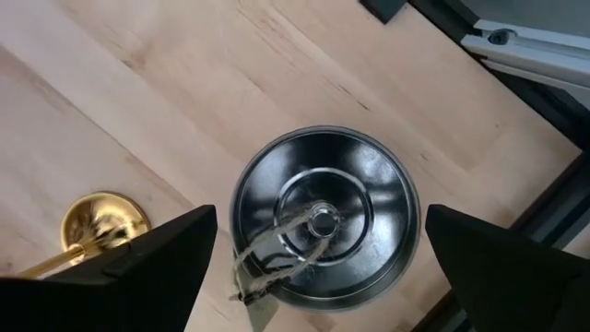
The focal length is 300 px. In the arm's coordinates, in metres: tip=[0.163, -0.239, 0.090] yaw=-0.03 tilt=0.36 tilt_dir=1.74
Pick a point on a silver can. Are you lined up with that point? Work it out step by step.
Silver can: at (323, 217)
Where the gripper would land: (324, 216)
Offset right in the picture ≈ 0.000 m
Offset up in the picture ≈ 0.000 m
Picture right, in the arm's axes = (cos(yaw), sin(yaw)) = (cos(-0.03), sin(-0.03)) = (1.000, -0.030)
Picture up, in the arm's axes = (-sin(yaw), cos(yaw)) = (0.030, 1.000)
Move = offset right * picture right + offset up * picture up = 0.000 * (1.000, -0.030) + 0.000 * (0.030, 1.000) = (0.000, 0.000) m
Target = tip + move = (0.163, -0.239) + (0.000, 0.000) = (0.163, -0.239) m
Length of the move = sqrt(0.000^2 + 0.000^2) = 0.000 m
Lined up (within 0.02 m)? 0.000 < 0.02, so yes
